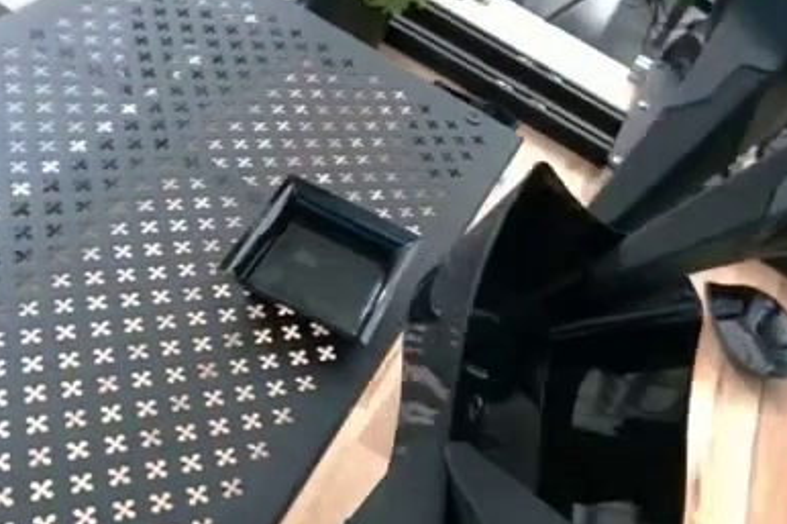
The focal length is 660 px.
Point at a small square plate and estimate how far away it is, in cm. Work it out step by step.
Location: (321, 255)
Edges: (256, 226), (386, 289)
Size in pixels = √((386 - 256)² + (289 - 226)²) = 144 px
Physical size ≈ 5.7 cm
Distance from the camera = focal length · physical size / size in pixels = 660 · 5.7 / 144 = 26.1 cm
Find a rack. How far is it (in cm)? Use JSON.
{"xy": [39, 339], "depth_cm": 22.3}
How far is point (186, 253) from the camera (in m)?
0.256
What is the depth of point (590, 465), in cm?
17.1
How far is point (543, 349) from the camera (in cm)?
17.1
